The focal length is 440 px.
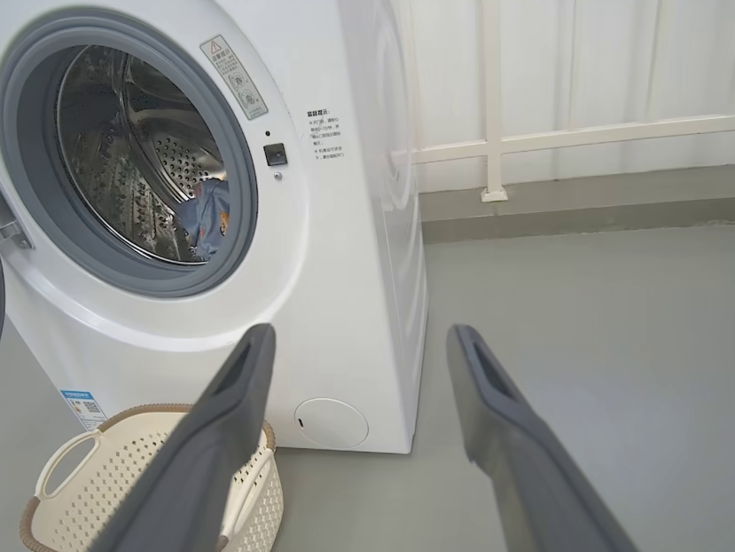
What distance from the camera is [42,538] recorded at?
49.2 cm

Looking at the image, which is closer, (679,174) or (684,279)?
(684,279)

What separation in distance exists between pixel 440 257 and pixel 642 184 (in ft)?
1.932

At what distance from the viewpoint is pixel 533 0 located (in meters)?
1.042

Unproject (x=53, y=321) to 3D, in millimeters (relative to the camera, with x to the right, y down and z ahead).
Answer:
(-450, 66, 601)

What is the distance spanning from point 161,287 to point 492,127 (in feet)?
3.081

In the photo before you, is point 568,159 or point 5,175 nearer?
point 5,175

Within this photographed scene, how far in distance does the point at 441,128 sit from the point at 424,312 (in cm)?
60.5

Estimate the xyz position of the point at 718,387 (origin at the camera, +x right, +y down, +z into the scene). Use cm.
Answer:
(52.0, 16.5, 66.0)

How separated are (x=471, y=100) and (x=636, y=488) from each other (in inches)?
37.63

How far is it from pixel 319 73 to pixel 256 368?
1.151 ft

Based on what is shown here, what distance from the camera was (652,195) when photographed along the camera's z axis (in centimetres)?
114.4

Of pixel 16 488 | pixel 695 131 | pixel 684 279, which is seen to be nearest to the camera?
pixel 16 488

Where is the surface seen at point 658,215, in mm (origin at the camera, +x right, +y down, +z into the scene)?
(734, -154, 1122)

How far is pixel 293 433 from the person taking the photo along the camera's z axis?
2.056 ft

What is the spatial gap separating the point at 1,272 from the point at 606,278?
109.2cm

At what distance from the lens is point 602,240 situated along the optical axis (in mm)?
1134

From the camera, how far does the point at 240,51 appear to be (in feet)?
1.292

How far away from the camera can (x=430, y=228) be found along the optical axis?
1234mm

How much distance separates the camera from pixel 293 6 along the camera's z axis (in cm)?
35.6

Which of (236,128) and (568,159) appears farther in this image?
(568,159)

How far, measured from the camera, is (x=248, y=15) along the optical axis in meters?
0.364

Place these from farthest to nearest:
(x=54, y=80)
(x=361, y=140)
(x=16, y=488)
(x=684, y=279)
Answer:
(x=684, y=279) → (x=16, y=488) → (x=54, y=80) → (x=361, y=140)
